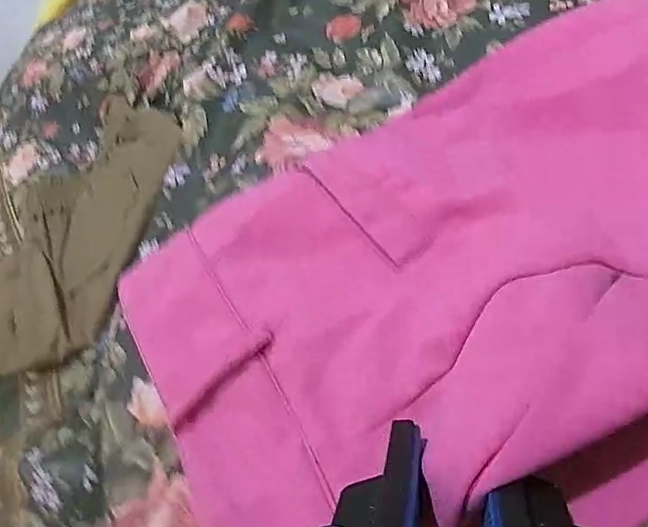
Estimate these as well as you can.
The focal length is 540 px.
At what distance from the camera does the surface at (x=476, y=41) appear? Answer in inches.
12.8
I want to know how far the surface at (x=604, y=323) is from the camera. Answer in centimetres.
12.1
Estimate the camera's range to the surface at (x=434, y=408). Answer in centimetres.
12.5
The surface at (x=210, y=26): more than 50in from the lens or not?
nope
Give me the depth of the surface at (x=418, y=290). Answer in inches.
6.5
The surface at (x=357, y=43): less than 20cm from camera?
nope
